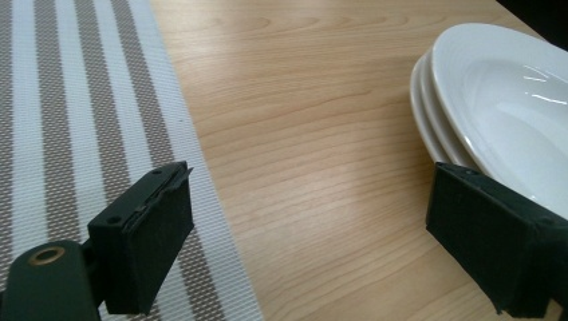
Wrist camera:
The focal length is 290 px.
### How far away from the viewer does the spot at pixel (386, 58) sit, in millimeters?
259

### how far is the spot at pixel (247, 246) from the spot at pixel (474, 228) in real life
Report lengths in millimeters.
93

### Report the depth value at the spot at pixel (82, 24). Report lengths in millimeters.
187

### Find how much deeper the spot at pixel (402, 134) is than the spot at pixel (190, 104) in this image. Report lengths in millimeters.
34

### depth of the spot at pixel (283, 35)
Report lengths in millimeters.
238

### Is the spot at pixel (474, 228) nearer to the camera than the spot at pixel (247, 246), or the other way round?
spot at pixel (474, 228)

### Measure the straight-line distance from the spot at pixel (402, 134) to the spot at pixel (82, 24). Report lengths in millimeters.
228

